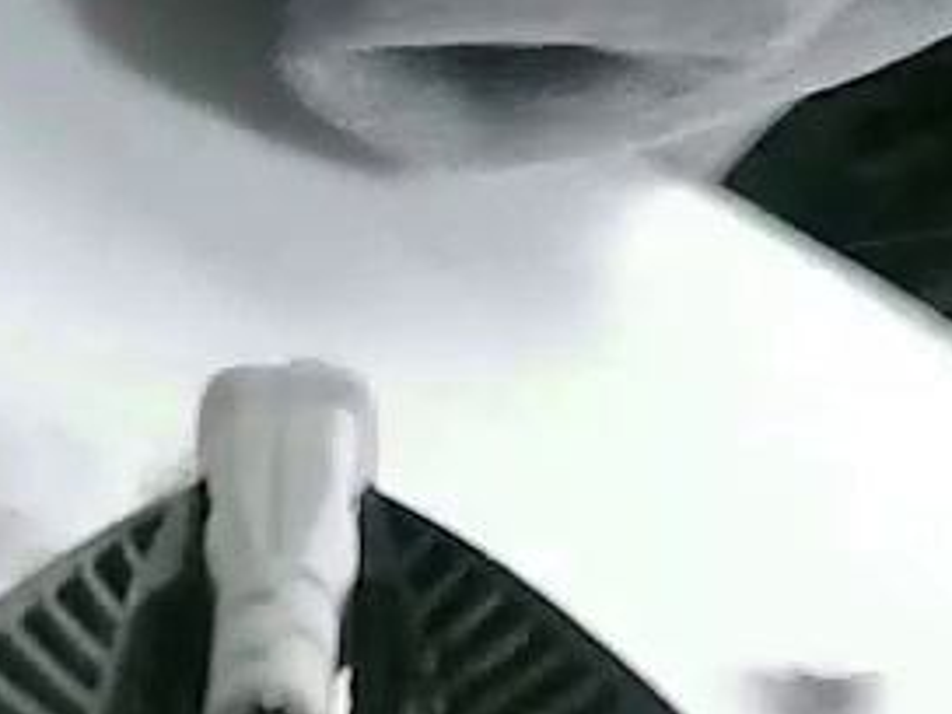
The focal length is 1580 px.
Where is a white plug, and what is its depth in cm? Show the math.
Position in the image: (288, 432)
Edges: (211, 584), (351, 584)
Apparent size = 351 − 211 = 140 px
Actual size ≈ 1.1 cm
Depth = focal length × actual size ÷ apparent size = 1580 × 1.1 ÷ 140 = 12.4 cm
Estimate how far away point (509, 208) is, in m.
0.479
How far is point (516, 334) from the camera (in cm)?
43.0
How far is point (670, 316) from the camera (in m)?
0.505
